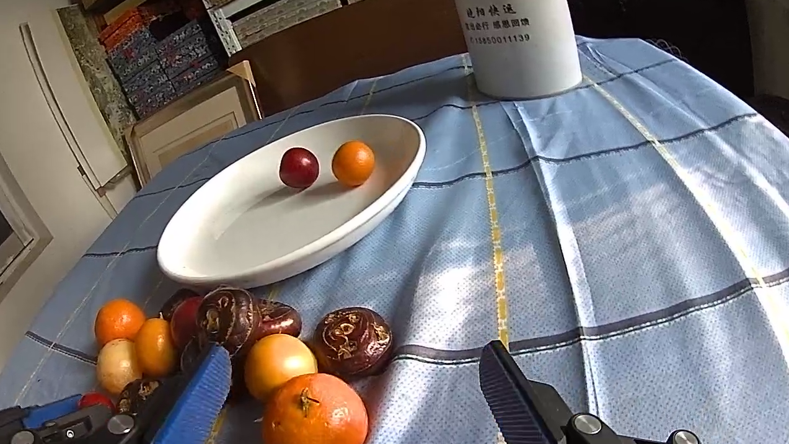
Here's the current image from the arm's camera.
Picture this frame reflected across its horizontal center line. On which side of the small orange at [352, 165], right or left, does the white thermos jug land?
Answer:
Right
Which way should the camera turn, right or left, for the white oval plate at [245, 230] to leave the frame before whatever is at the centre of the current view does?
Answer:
Right
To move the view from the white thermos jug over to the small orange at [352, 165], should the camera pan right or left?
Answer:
Left
